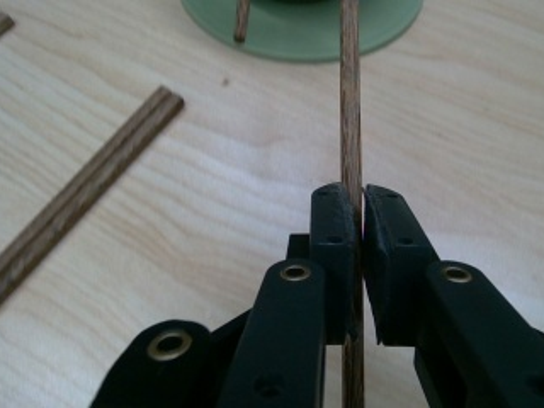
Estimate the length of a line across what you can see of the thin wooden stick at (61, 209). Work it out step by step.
Real size: about 1.4 cm
Edges: (52, 201), (75, 223)
Size in pixels = sqrt((75 - 52)^2 + (223 - 201)^2) = 32 px
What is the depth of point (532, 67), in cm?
22.2
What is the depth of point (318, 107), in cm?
19.7
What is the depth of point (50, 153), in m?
0.175
